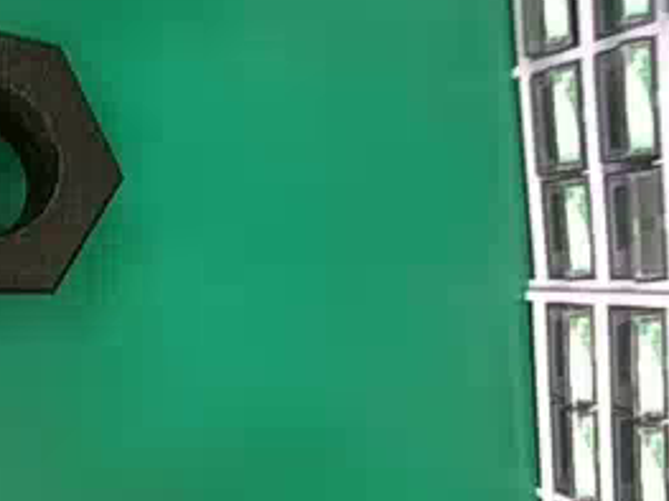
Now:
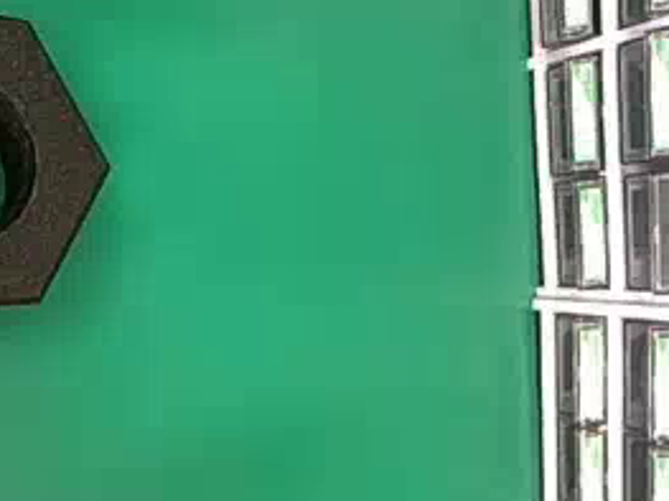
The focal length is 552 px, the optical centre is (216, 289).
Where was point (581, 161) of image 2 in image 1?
[565, 162]
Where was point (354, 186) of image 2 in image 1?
[358, 189]
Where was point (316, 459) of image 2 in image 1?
[330, 441]
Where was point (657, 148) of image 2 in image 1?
[634, 149]
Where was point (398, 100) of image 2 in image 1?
[395, 109]
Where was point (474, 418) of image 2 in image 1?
[473, 403]
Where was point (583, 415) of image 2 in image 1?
[575, 398]
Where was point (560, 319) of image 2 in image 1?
[551, 308]
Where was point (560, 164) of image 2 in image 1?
[547, 164]
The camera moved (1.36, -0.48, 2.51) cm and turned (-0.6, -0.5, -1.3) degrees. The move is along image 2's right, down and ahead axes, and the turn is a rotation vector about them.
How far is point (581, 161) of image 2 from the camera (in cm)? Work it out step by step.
In image 1: (565, 162)
Lens distortion: small
With the camera's turn undone = (565, 162) rotated by (0.6, 0.5, 1.3) degrees = (576, 163)
Shift in x = 576 - 581 = -5 px, too small to triangulate
Depth: about 35.8 cm
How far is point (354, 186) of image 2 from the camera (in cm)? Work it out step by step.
In image 1: (358, 189)
Lens distortion: small
With the camera's turn undone = (358, 189) rotated by (0.6, 0.5, 1.3) degrees = (366, 186)
Shift in x = 366 - 354 = 12 px
Pixels from centre = 366 - 216 = 150 px
Depth = (focal length * move right - pixels from centre * move ahead) / shift = (552 * 1.36 - 150 * 2.51) / 12 = (750.72 - 376.5) / 12 = 374.22 / 12 = 31.2 cm
